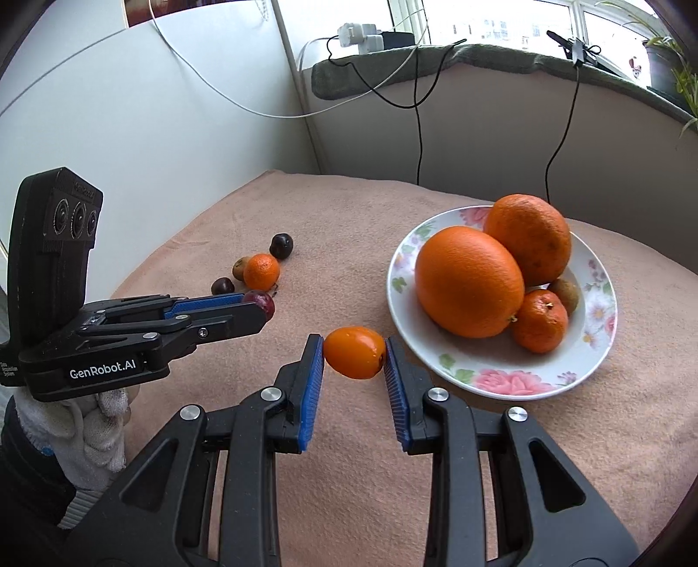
### Please determine how far apart the plate seen at (x=502, y=384) and the big orange seen at (x=469, y=281) are. (in millimeters) Roughly is fine.
Around 60 millimetres.

### For my depth test, please say which of the kumquat seen at (x=354, y=353) and the spot at (x=138, y=306) is the farther object.
The spot at (x=138, y=306).

### From the camera's point of view, is the big orange seen at (x=469, y=281) or the spot at (x=275, y=298) farther away?
The spot at (x=275, y=298).

